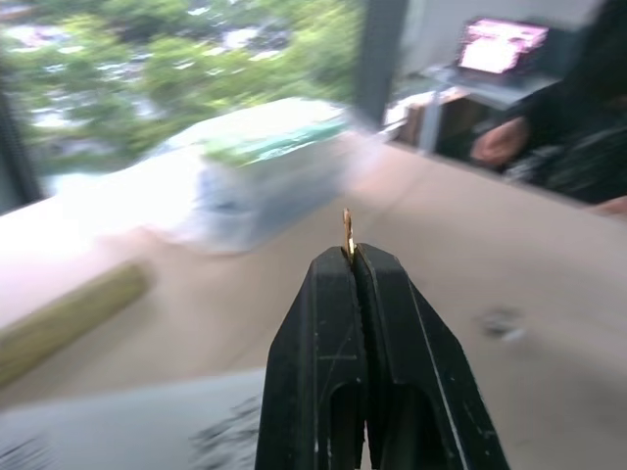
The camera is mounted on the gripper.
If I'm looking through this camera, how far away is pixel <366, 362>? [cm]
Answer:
6.6 cm
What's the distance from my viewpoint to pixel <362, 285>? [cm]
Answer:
7.8 cm
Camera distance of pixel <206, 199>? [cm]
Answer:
46.1 cm
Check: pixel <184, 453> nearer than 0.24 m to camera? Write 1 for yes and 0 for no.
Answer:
1
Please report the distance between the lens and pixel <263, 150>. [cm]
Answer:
47.4 cm
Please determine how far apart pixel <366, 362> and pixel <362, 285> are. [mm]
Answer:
17 mm
